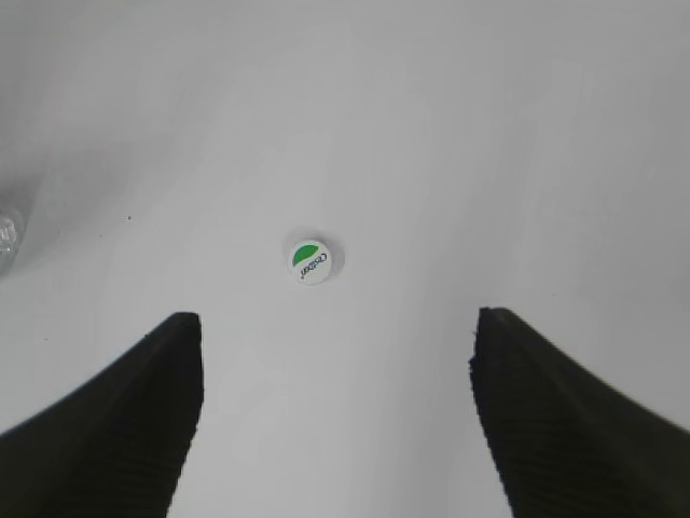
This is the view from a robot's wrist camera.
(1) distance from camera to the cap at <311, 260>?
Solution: 34.9 centimeters
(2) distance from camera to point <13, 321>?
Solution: 35.0 centimeters
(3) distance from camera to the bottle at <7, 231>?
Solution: 34.7 centimeters
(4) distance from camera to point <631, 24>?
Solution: 38.9 centimeters
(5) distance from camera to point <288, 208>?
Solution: 36.5 centimeters
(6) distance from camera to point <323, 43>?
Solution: 37.8 centimeters
